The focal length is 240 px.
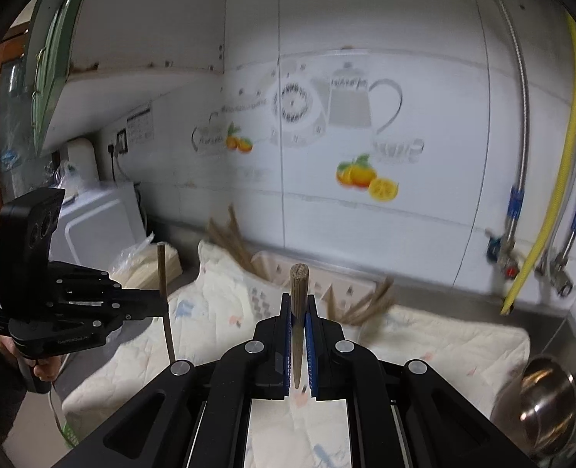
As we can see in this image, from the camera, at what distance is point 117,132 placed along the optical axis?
0.635 m

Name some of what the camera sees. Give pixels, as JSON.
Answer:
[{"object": "steel bowl", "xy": [545, 395]}]

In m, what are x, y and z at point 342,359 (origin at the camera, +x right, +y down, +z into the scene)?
(0.018, 0.041, 0.069)

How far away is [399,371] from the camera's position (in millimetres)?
64

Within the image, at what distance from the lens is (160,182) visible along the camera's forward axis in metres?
0.601

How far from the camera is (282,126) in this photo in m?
0.372

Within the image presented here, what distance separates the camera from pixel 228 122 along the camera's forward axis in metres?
0.417

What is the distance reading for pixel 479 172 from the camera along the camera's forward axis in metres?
0.248

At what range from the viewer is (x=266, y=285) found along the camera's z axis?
33.0cm

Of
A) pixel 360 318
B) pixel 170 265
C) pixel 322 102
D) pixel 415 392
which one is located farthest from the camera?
pixel 170 265

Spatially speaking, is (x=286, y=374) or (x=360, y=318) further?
(x=360, y=318)

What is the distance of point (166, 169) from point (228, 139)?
0.245 m

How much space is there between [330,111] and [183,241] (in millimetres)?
491

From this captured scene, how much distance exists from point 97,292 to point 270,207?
1.119ft

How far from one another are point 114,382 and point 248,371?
42.6 centimetres

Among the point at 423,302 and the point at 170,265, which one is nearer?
the point at 423,302

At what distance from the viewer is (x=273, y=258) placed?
0.391 m

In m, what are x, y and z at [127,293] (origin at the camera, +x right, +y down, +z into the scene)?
(-0.140, 0.050, 0.167)
